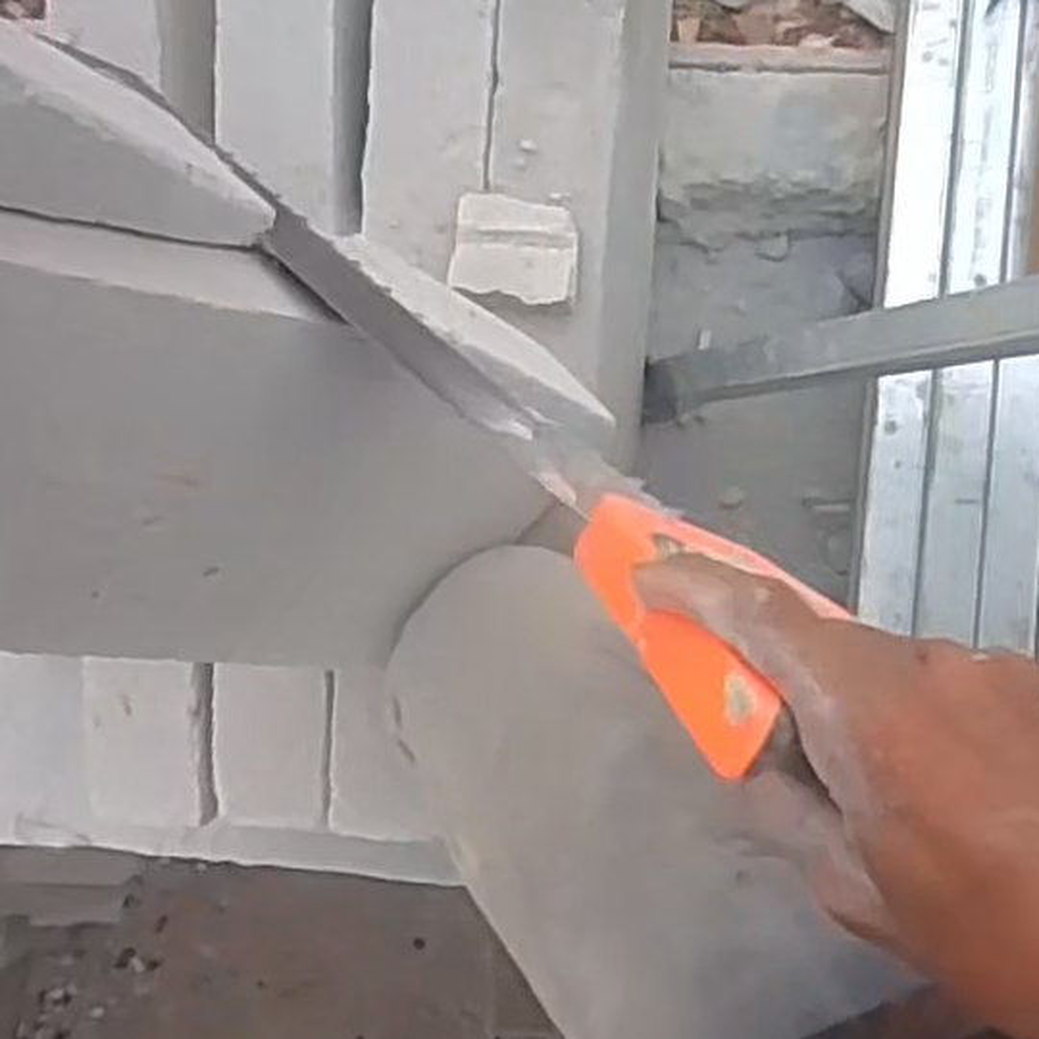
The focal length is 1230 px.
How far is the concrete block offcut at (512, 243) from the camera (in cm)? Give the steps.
Endpoints: (450, 257), (579, 257)
Physical size: about 7.5 cm
Apparent size = 579 - 450 = 129 px
Distance from the camera = focal length * physical size / apparent size = 1230 * 7.5 / 129 = 71.5 cm
